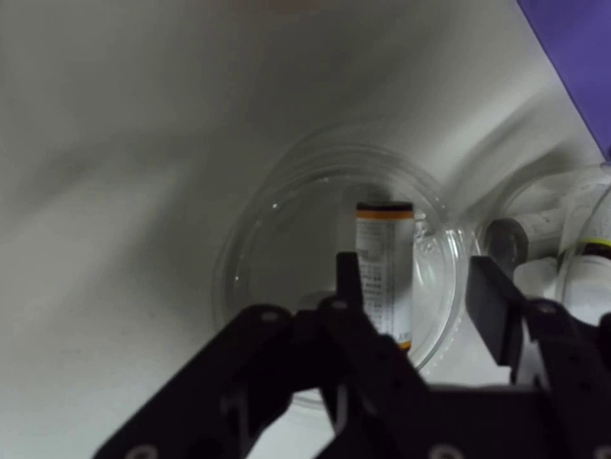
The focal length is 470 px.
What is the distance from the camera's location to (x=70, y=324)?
19.4 centimetres

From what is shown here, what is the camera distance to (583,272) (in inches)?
6.08

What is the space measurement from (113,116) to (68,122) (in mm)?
16

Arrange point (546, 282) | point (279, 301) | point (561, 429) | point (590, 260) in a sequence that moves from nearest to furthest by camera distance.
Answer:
point (561, 429), point (590, 260), point (546, 282), point (279, 301)

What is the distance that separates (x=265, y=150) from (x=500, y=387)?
136 mm

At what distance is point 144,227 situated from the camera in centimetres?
19.5

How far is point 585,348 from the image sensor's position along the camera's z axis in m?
0.097

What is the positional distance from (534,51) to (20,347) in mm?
260

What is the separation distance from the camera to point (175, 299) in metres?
0.200

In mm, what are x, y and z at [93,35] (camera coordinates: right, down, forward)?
(-80, -74, 183)

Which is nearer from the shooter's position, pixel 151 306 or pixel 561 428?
pixel 561 428

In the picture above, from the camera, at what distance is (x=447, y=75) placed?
0.211m

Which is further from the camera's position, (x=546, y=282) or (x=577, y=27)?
(x=577, y=27)

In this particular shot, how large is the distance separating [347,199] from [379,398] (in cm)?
13.3

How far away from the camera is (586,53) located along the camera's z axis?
0.223 meters

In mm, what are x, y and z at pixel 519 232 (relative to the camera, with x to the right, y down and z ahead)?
(96, 1, 205)

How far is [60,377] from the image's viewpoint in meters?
0.195

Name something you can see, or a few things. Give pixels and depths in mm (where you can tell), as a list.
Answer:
- bottle (386,274): 177 mm
- clear dish (286,255)
